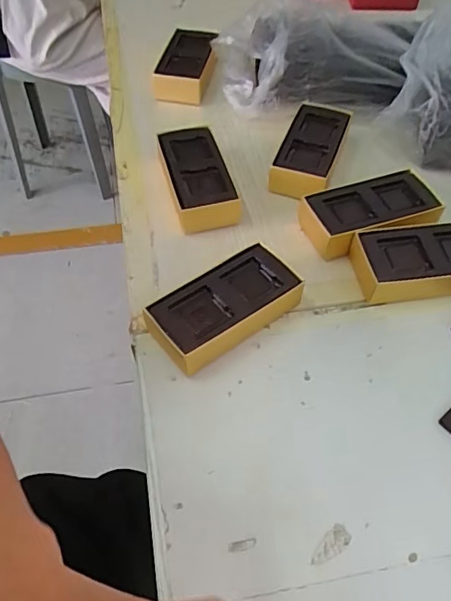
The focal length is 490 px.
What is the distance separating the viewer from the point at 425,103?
1.529 ft

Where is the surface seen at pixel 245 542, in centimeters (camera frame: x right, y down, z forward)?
(1.2, 14.8, 29.9)

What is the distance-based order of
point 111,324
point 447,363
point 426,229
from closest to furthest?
point 447,363, point 426,229, point 111,324

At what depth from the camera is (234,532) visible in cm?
30.2

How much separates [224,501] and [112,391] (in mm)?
921

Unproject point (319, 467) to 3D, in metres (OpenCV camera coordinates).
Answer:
(0.063, 0.112, 0.328)

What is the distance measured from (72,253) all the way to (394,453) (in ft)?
4.18

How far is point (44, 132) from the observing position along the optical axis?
71.80 inches

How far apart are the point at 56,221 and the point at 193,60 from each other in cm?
121.6

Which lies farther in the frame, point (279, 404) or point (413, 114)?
point (413, 114)

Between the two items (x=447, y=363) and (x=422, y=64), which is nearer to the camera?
(x=447, y=363)

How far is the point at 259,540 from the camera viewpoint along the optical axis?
300 mm

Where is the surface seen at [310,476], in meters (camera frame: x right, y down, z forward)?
(0.056, 0.117, 0.324)

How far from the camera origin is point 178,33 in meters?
0.64

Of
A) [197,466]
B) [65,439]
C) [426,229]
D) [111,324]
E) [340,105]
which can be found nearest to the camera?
[197,466]

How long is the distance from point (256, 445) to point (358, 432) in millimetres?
73

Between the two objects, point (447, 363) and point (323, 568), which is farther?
point (447, 363)

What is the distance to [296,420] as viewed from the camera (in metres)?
0.35

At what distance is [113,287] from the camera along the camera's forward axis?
1361 millimetres

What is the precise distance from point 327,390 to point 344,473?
0.06 m

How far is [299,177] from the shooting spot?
0.46m

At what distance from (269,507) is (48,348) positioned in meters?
1.09

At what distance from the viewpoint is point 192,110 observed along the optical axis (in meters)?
0.58
